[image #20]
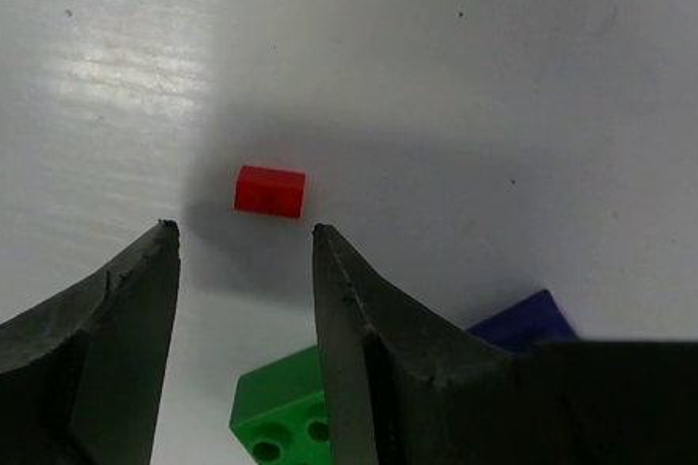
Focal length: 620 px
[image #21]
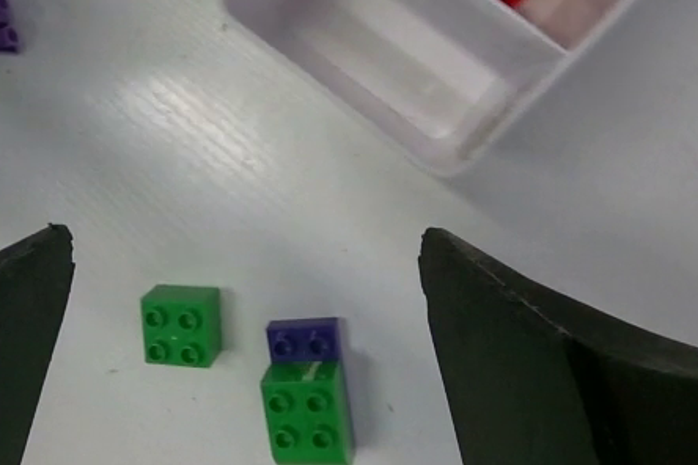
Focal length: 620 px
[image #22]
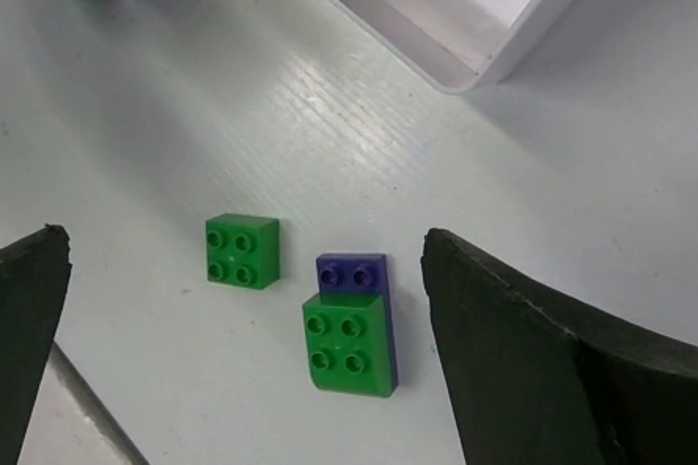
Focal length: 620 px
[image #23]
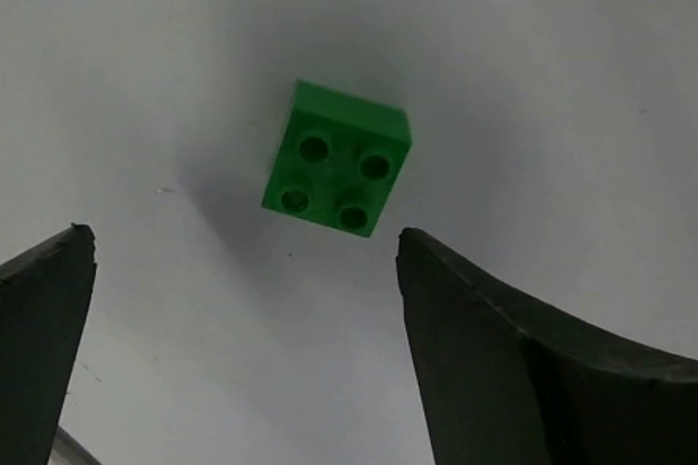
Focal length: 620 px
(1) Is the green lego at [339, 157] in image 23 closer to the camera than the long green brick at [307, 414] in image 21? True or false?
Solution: true
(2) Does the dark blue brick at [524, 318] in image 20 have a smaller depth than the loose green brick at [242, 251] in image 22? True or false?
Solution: true
